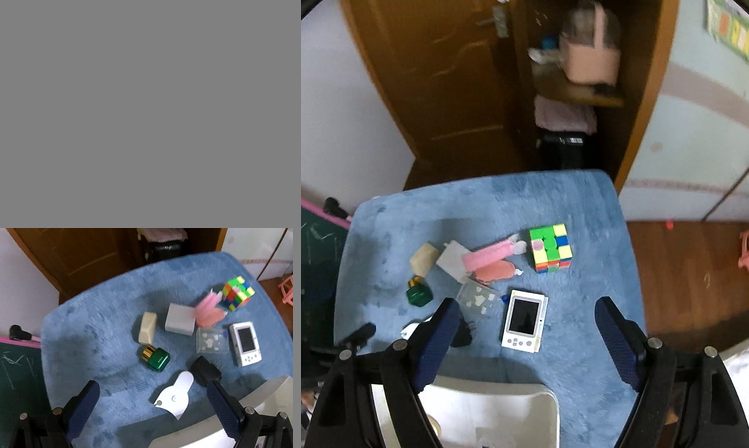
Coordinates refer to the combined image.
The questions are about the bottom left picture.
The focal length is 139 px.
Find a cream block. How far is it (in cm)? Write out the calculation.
Pixel: (147, 330)
Endpoints: (144, 345), (150, 312)
Size in the image = sqrt((150 - 144)^2 + (345 - 312)^2) = 34 px
Actual size ≈ 6.4 cm
Depth = focal length * actual size / size in the image = 139 * 6.4 / 34 = 26.2 cm
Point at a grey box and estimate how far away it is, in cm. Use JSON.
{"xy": [180, 319], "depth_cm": 25.4}
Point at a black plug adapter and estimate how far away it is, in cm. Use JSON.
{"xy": [205, 370], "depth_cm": 22.9}
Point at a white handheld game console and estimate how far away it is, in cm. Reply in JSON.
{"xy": [245, 344], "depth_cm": 23.4}
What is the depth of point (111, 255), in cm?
104.4
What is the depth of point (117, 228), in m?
0.807
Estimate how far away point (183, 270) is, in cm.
32.5
